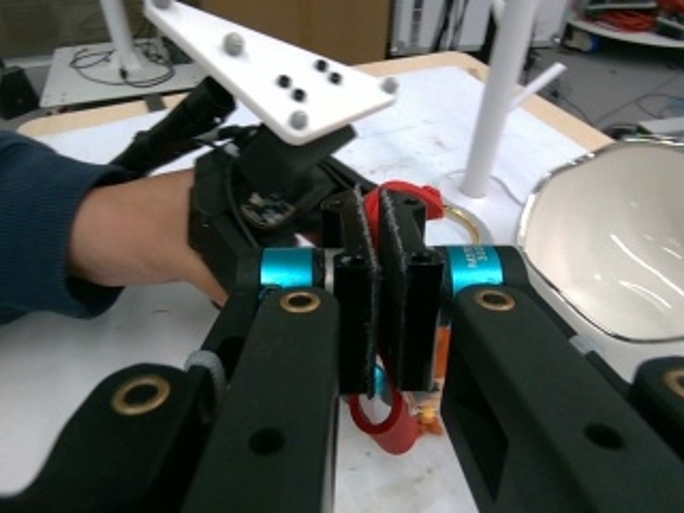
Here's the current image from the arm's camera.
Which is the more faraway one, the surface at [445, 231] or the surface at [554, 95]? Answer in a sentence.
Answer: My answer is the surface at [554, 95].
The surface at [41, 154] is how far from the camera? No need to be exact. Answer in a sentence.
Answer: That's 221mm.
Where along the depth axis is the surface at [41, 366], counting from the camera? No need to be exact. Answer in a sentence.
Answer: I'd estimate 260mm.
Would the surface at [449, 43] be more than 1000mm from the camera in this shot? Reply YES or NO.
Answer: YES.
Any idea how far the surface at [268, 107] is from the surface at [24, 56]? No need to be exact. Tell me briefly.
Answer: Around 2746mm.
How far off is the surface at [24, 56] from whoever took this picture? No need to be exact. Tell me briefly.
Answer: Close to 2225mm.
